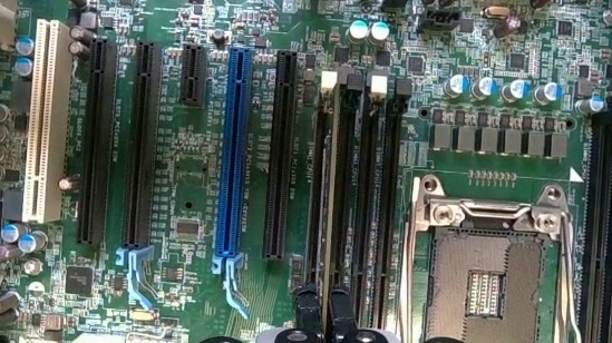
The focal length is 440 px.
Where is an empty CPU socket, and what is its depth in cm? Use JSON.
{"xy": [487, 285], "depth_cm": 19.4}
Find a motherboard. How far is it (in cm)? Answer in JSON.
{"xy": [188, 157], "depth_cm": 19.7}
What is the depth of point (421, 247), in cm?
19.5
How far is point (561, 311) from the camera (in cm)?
19.5
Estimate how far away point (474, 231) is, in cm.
19.3
